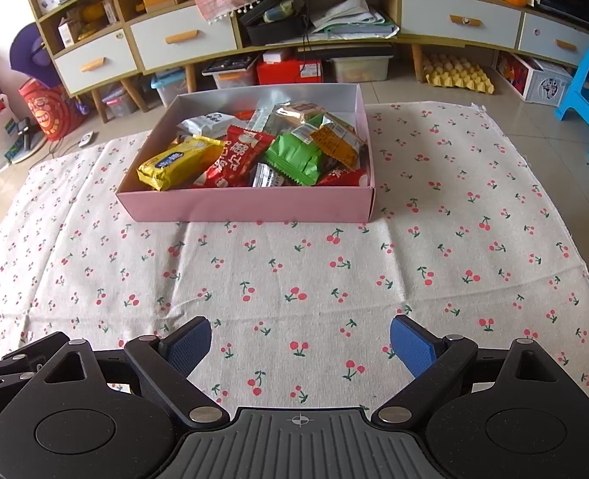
[request] Pick the nearer of the surface at column 99, row 33 and the surface at column 278, row 344.
[reply] It's the surface at column 278, row 344.
[request] What is the depth separation between the surface at column 379, row 147 and the surface at column 415, row 93, the farther of the two?
[reply] Close to 651 mm.
[request] What's the distance to the surface at column 476, row 291 from the camera position?
[reply] About 236 mm.
[request] the depth at the surface at column 112, row 313?
[reply] Estimated at 259 mm.
